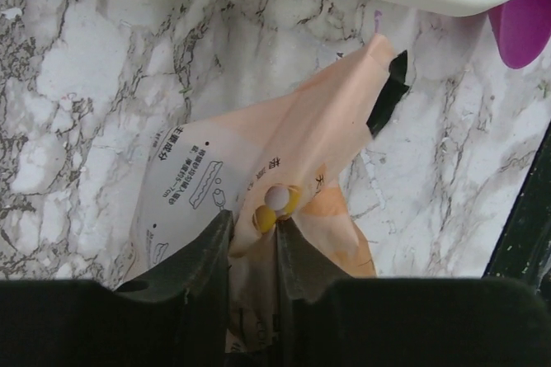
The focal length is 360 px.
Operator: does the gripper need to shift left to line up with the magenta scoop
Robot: No
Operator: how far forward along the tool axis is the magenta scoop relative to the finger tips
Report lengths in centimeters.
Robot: About 14.1 cm
